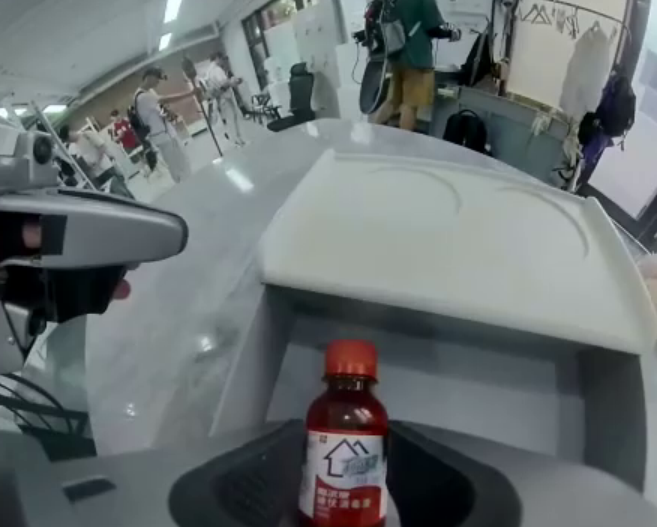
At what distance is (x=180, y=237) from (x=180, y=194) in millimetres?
368

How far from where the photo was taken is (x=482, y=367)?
0.398 ft

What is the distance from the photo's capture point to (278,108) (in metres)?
3.426

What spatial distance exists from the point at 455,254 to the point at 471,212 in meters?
0.044

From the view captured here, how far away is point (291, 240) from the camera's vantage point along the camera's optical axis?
0.129 meters

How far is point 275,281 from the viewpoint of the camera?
11.9 centimetres

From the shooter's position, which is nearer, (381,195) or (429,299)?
(429,299)

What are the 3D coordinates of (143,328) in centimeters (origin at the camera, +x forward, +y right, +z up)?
(20.5, -20.6, -6.2)

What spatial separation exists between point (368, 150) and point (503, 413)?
1.342 feet

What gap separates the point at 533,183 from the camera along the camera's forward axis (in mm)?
148

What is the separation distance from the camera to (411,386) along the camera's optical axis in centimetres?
12.4

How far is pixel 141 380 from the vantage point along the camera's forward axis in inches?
6.42

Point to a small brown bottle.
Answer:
(344,458)

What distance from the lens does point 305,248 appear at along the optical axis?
4.91 inches

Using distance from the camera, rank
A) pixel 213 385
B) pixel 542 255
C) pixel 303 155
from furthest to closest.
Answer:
pixel 303 155
pixel 213 385
pixel 542 255

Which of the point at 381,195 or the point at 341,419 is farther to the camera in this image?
the point at 381,195

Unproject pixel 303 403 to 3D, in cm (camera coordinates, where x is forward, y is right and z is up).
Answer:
(13.2, -1.8, -9.2)

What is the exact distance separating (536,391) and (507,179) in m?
0.163
